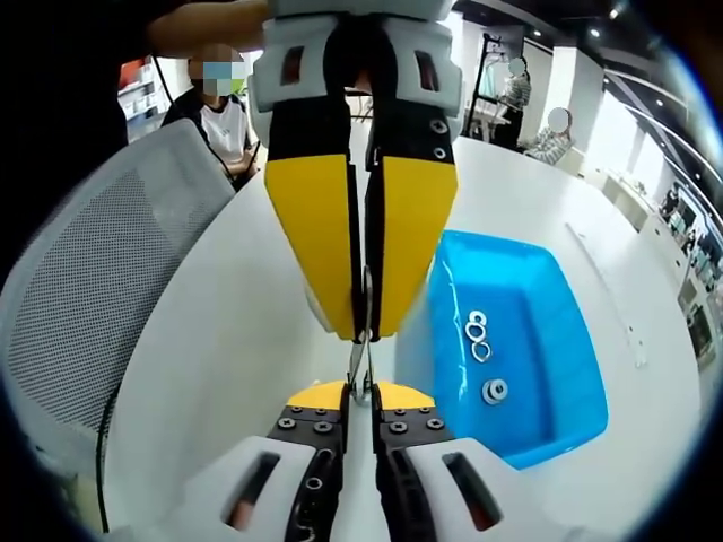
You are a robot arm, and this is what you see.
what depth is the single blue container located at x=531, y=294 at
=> Roughly 0.188 m
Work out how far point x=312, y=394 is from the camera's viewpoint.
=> Roughly 0.093 m
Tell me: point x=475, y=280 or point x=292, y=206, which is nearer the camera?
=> Point x=292, y=206
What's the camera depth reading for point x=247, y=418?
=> Roughly 0.124 m
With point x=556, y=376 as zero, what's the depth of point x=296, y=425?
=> Roughly -0.063 m
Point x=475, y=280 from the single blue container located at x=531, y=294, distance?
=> Roughly 0.063 m
